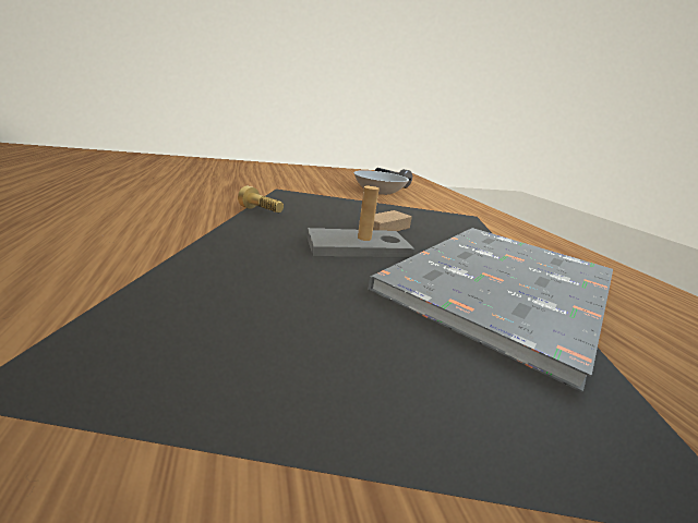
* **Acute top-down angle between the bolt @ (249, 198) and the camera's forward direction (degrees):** 59 degrees
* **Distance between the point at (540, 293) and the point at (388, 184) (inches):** 11.5 inches
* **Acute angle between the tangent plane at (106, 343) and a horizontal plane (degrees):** 0 degrees
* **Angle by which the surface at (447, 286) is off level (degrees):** 0 degrees
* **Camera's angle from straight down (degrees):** 66 degrees
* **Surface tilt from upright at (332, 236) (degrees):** 90 degrees
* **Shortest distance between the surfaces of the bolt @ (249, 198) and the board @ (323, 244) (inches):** 2.1 inches
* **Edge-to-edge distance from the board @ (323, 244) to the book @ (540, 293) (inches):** 0.4 inches
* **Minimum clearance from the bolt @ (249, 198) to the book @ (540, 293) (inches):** 5.8 inches
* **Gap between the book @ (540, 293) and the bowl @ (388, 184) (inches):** 6.2 inches
